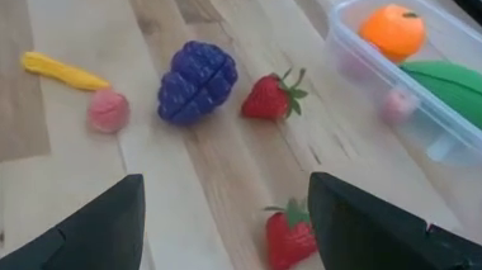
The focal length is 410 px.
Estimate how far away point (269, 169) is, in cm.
29.1
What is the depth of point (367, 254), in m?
0.08
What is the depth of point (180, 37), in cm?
36.2
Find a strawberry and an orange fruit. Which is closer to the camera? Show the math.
Strawberry: pixel (291, 236), depth ≈ 23.2 cm
Orange fruit: pixel (392, 28), depth ≈ 35.8 cm
Comparison: 23.2 < 35.8
Closer: strawberry
